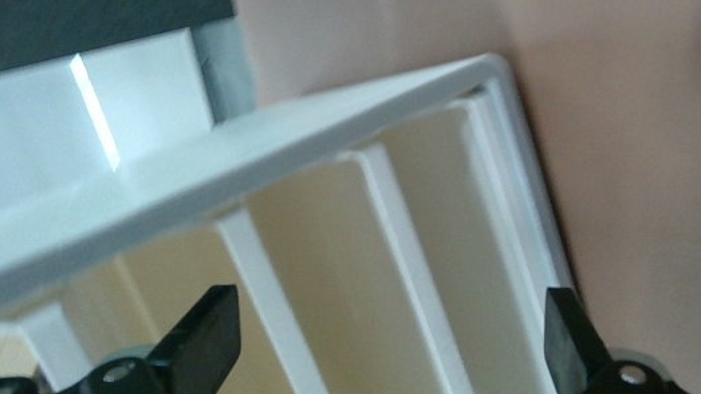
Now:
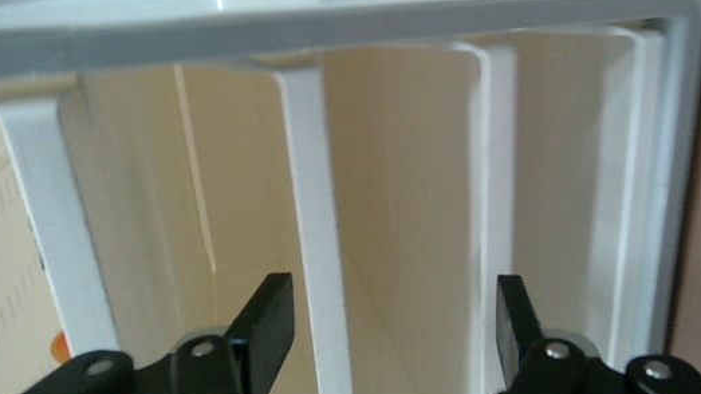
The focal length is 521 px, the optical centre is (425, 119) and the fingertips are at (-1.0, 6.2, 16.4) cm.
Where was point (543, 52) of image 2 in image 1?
[405, 138]
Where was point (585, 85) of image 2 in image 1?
[450, 144]
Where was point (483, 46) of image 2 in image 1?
[360, 149]
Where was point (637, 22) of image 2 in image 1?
[464, 92]
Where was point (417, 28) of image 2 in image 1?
[307, 156]
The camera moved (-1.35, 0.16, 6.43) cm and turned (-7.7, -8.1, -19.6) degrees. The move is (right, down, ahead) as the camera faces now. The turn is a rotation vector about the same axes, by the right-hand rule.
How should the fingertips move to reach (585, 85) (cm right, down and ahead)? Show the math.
Same point in image 1: (450, 144)
Lens distortion: small
Corrected for the turn = (450, 144) rotated by (7.7, 8.1, 19.6) degrees = (525, 95)
Shift in x = 525 - 585 = -60 px
Pixels from centre = 525 - 425 = 100 px
Depth = (focal length * move right - pixels from centre * move ahead) / shift = (521 * (-1.35) - 100 * 6.43) / (-60) = (-703.35 - 643) / (-60) = -1346.35 / (-60) = 22.4 cm
Right of the camera = (x - centre x) * depth / focal length = (585 - 425) * 22.4 / 521 = 6.9 cm
Down from the camera = (y - centre y) * depth / focal length = (85 - 119) * 22.4 / 521 = -1.5 cm
From the fingertips = (right, down, depth) - fingertips = (6.9, -1.5, 22.4) - (-1.0, 6.2, 16.4) = (7.9, -7.7, 6.0) cm
Between the fingers? no
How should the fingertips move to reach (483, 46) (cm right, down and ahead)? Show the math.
Same point in image 1: (360, 149)
Lens distortion: small
Corrected for the turn = (360, 149) rotated by (7.7, 8.1, 19.6) degrees = (438, 69)
Shift in x = 438 - 483 = -45 px
Pixels from centre = 438 - 425 = 13 px
Depth = (focal length * move right - pixels from centre * move ahead) / shift = (521 * (-1.35) - 13 * 6.43) / (-45) = (-703.35 - 83.59) / (-45) = -786.94 / (-45) = 17.5 cm
Right of the camera = (x - centre x) * depth / focal length = (483 - 425) * 17.5 / 521 = 1.9 cm
Down from the camera = (y - centre y) * depth / focal length = (46 - 119) * 17.5 / 521 = -2.5 cm
From the fingertips = (right, down, depth) - fingertips = (1.9, -2.5, 17.5) - (-1.0, 6.2, 16.4) = (2.9, -8.7, 1.1) cm
Between the fingers? no
